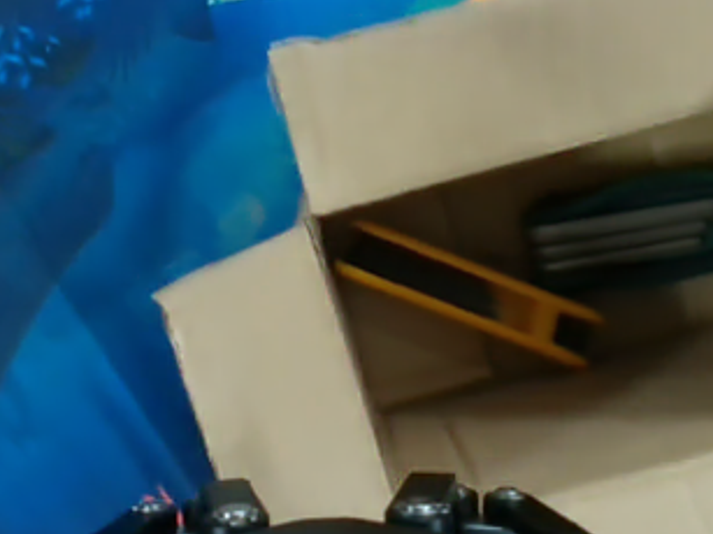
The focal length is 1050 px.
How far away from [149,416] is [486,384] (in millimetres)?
151

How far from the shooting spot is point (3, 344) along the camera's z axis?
46.7 cm

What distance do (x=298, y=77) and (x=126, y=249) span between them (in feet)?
0.633

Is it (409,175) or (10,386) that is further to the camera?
(10,386)

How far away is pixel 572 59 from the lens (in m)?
0.306

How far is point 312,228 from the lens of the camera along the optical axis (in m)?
0.327

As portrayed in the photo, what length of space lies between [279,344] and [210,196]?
0.165 m

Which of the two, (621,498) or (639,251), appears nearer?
(621,498)

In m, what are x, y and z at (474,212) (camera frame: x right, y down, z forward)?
(0.052, -0.024, 0.461)

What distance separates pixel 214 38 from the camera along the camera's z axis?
45.4 centimetres

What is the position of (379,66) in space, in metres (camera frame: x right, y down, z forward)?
(0.007, -0.058, 0.299)

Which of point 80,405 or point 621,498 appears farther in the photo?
point 80,405

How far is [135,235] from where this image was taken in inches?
18.23

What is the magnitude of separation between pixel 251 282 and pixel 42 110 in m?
0.196

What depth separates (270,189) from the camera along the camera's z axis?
46.3 cm

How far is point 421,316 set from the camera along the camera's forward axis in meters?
0.464

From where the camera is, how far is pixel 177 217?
463 millimetres

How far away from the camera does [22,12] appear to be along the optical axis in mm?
451

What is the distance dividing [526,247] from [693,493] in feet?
0.500

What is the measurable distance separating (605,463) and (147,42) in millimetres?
258

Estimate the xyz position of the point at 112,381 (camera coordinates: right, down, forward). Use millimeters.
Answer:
(-109, 52, 471)
